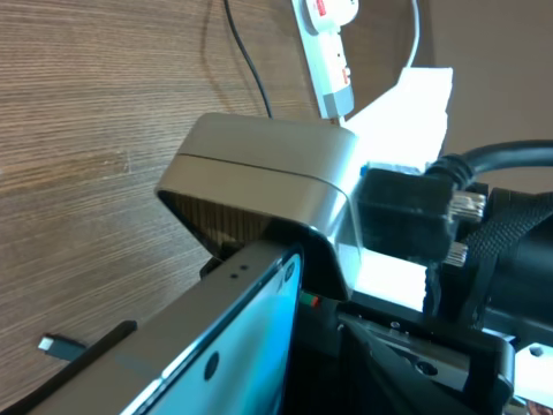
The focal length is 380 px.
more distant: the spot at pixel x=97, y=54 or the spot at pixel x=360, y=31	The spot at pixel x=360, y=31.
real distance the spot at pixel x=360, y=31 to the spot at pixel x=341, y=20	16.1 cm.
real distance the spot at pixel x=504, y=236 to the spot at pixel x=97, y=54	26.8 cm.
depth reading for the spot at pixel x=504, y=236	15.9 cm.
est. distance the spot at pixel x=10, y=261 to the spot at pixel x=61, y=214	4.1 cm.
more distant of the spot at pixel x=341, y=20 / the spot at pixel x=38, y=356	The spot at pixel x=341, y=20.
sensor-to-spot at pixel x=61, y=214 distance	23.5 cm.
